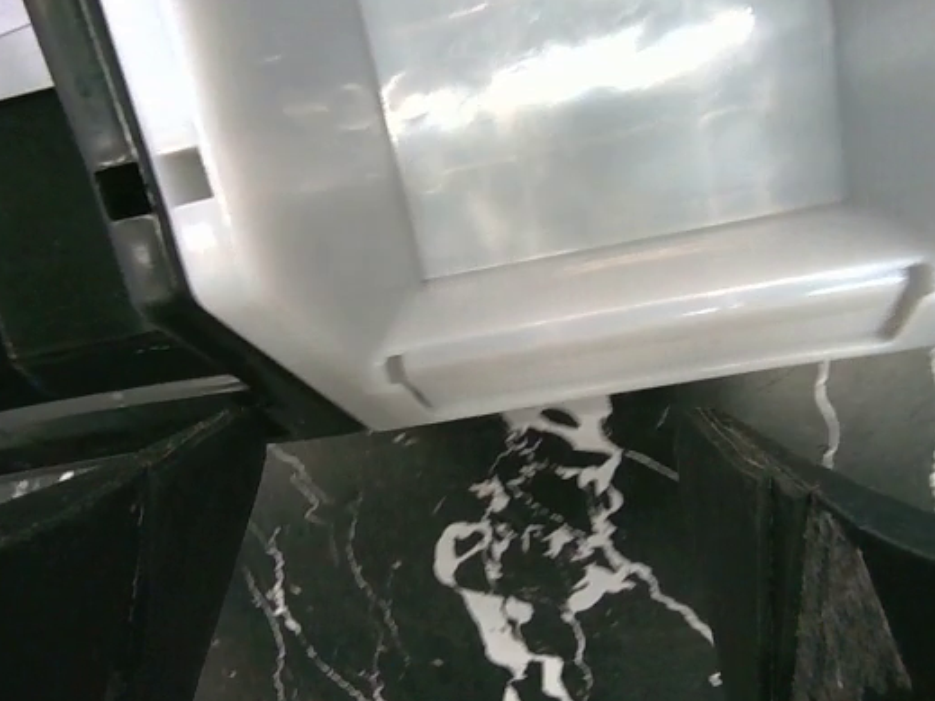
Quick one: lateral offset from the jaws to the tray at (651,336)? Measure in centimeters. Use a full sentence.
Measured sideways from the fingers, the position of the tray at (651,336) is 3.4 centimeters to the right.
